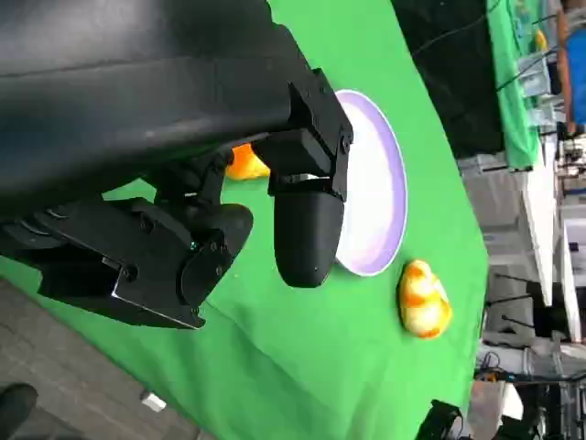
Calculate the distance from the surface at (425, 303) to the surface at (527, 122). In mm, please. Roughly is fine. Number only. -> 833
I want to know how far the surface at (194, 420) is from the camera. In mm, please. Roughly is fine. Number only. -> 248
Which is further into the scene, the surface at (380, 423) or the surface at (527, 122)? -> surface at (527, 122)
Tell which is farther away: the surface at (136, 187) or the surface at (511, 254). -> surface at (511, 254)
